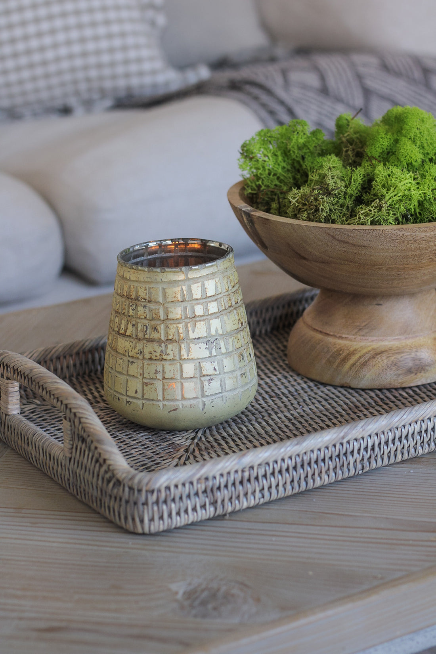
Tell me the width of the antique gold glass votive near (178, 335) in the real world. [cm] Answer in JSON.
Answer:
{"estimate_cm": 10.2}
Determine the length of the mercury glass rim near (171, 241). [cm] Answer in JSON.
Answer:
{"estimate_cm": 8.7}
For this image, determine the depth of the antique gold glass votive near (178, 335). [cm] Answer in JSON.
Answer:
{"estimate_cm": 72.7}
